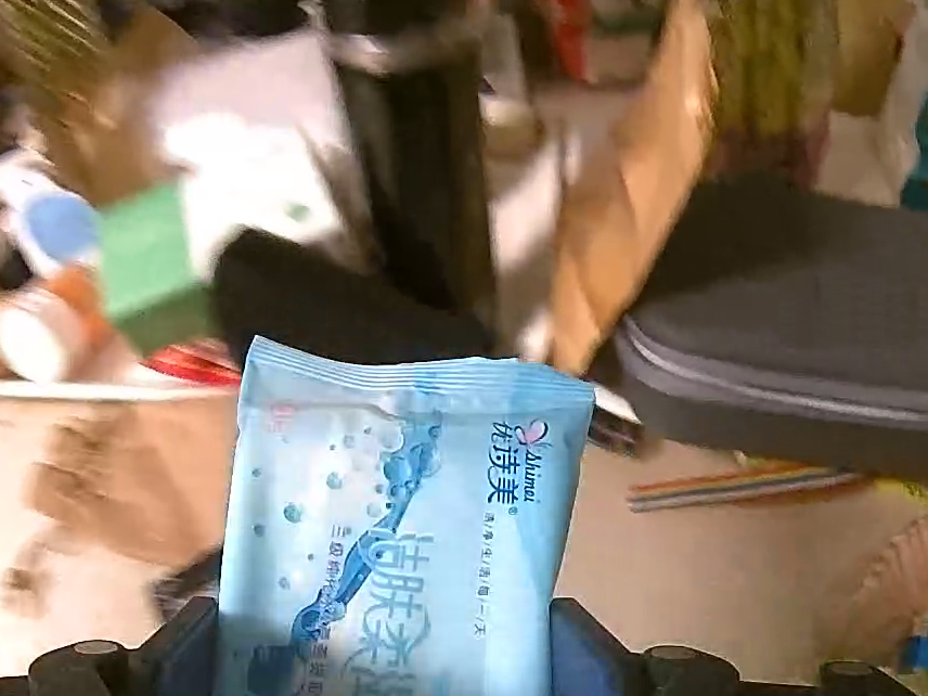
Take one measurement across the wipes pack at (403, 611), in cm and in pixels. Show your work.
True span ~ 5.2 cm
Edge pixels: (218, 598), (549, 622)
Span in pixels = sqrt((549 - 218)**2 + (622 - 598)**2) = 332 px
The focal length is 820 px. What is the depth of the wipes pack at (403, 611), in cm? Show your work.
Distance from the camera = focal length * true span / span in pixels = 820 * 5.2 / 332 = 12.8 cm
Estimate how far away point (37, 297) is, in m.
0.45
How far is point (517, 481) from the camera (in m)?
0.14
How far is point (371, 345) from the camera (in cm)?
37.8
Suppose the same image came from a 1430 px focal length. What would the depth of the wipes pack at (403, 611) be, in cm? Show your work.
Distance from the camera = focal length * true span / span in pixels = 1430 * 5.2 / 332 = 22.4 cm
